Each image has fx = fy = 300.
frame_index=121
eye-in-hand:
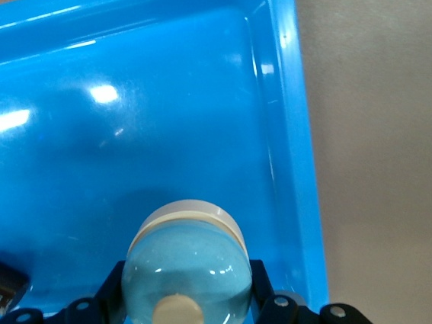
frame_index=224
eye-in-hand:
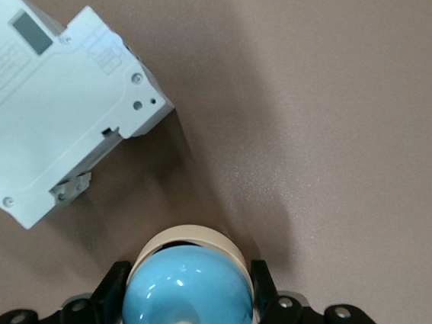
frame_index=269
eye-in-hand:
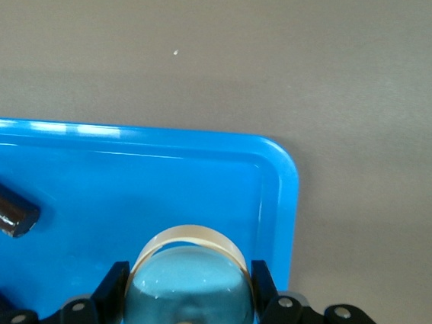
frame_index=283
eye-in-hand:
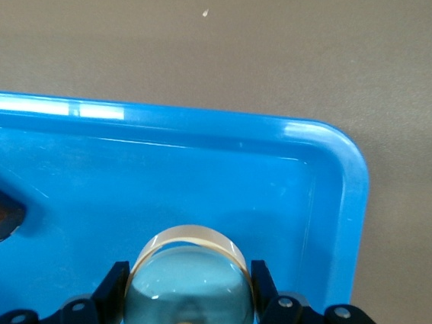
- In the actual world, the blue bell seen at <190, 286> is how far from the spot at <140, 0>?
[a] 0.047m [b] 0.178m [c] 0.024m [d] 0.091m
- [b]
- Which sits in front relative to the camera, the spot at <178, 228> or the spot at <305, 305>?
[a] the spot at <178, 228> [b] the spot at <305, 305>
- [b]
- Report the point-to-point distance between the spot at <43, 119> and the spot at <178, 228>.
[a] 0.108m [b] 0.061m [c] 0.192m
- [a]
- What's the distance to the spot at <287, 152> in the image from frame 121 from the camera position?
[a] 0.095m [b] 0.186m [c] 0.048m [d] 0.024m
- [b]
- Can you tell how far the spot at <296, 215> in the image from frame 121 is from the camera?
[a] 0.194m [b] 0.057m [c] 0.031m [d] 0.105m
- [a]
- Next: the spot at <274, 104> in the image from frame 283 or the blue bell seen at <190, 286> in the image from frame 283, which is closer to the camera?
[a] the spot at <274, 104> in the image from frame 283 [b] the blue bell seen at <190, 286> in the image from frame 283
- [b]
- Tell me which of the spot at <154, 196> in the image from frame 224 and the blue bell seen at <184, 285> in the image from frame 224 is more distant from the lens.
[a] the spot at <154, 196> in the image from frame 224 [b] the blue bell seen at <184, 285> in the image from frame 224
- [a]
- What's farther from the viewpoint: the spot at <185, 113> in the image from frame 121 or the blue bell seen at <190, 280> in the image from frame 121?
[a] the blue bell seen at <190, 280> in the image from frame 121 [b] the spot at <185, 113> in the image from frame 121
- [b]
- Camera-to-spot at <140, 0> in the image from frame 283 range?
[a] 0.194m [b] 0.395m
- [a]
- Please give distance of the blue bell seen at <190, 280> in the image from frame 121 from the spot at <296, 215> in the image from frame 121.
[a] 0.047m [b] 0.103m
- [b]
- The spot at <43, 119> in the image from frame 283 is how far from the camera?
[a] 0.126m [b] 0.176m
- [b]
